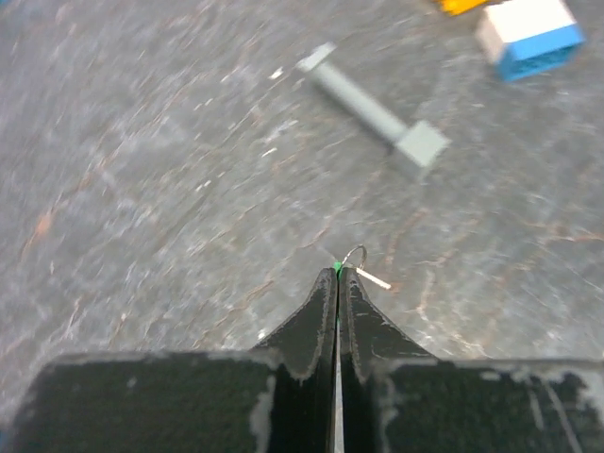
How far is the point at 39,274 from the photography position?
33.9 centimetres

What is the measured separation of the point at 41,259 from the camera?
1.124 feet

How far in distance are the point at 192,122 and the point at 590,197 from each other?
0.345 m

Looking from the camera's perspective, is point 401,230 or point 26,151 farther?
point 26,151

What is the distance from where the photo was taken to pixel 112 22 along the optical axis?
40.2 centimetres

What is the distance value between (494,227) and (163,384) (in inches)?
12.96

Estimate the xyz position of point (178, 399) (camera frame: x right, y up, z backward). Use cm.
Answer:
(-1.0, -1.4, -3.3)

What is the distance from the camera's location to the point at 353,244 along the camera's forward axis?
1.062ft

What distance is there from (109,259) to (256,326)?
129 mm

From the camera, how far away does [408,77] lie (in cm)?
36.1

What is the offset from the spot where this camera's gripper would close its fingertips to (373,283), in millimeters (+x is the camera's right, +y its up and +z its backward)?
(42, -25, -165)

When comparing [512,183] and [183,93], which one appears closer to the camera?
[512,183]

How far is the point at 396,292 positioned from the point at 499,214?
0.353 feet

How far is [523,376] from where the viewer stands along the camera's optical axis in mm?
31

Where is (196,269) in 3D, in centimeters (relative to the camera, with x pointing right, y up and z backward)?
(-8.1, -3.4, -32.9)

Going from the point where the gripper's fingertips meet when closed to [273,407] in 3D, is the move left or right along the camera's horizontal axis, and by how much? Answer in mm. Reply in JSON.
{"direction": "left", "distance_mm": 16}

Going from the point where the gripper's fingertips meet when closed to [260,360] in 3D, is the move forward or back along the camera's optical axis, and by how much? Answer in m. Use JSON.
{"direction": "back", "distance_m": 0.113}

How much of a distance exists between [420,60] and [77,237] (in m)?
0.330

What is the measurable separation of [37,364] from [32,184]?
14.6 centimetres

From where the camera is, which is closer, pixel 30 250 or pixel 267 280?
pixel 267 280

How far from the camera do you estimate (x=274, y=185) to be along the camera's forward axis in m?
0.343

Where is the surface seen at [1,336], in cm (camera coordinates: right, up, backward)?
(-22.4, -8.3, -32.9)

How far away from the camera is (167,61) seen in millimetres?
385

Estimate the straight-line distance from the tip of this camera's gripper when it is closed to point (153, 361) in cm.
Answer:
11.6

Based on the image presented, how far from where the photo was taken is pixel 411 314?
1.001ft

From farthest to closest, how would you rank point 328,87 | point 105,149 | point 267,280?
1. point 105,149
2. point 328,87
3. point 267,280

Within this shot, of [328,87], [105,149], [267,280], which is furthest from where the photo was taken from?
[105,149]
